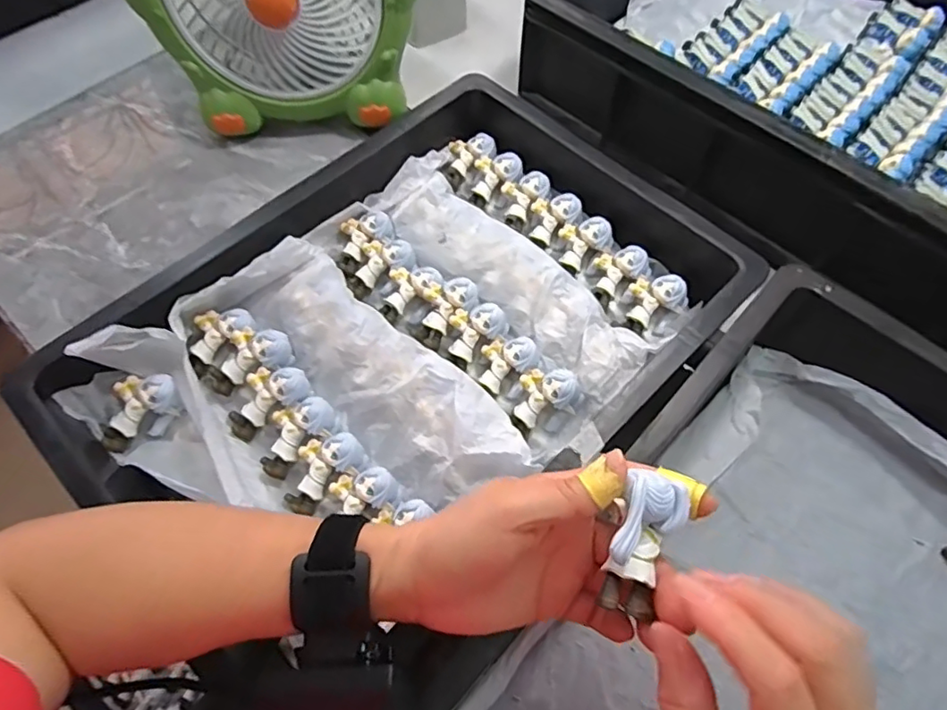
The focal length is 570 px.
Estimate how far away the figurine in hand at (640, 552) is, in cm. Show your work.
Edges: (670, 471), (632, 621)
Real size ≈ 6.6 cm
Apparent size = √((670 - 632)² + (621 - 471)²) = 155 px
Distance from the camera = focal length · real size / apparent size = 570 · 6.6 / 155 = 24.3 cm
